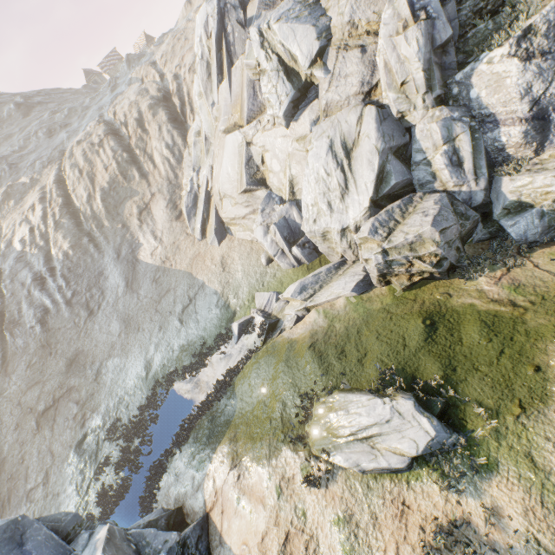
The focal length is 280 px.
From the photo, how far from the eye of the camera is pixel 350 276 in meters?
12.7

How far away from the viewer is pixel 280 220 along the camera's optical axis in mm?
16312

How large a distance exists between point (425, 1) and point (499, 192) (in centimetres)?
692

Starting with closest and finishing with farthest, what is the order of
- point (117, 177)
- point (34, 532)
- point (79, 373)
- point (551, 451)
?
1. point (551, 451)
2. point (34, 532)
3. point (79, 373)
4. point (117, 177)

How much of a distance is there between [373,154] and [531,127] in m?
4.85

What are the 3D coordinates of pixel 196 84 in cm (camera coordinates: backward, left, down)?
(-2409, 704, -1675)

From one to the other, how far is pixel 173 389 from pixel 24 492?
12080mm

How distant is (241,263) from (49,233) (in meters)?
26.3

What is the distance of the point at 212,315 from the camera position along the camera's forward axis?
60.3ft

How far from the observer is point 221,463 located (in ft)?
35.2

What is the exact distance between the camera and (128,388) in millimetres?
18938

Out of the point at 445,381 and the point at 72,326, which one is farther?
the point at 72,326

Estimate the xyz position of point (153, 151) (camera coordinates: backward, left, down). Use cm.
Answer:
(-2991, 1332, -1360)

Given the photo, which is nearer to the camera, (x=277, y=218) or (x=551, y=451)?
(x=551, y=451)

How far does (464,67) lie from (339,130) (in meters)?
4.93

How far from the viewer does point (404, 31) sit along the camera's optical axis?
9750mm

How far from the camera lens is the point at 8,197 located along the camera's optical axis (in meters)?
38.9

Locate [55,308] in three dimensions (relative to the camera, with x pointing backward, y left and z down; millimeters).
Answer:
(-25875, 20660, 2871)

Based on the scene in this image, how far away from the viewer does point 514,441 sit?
19.9 ft

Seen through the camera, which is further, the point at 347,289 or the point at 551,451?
the point at 347,289

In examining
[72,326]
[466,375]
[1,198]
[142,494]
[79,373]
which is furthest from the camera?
[1,198]

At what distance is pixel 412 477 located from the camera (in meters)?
6.70

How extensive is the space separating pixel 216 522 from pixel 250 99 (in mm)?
21331
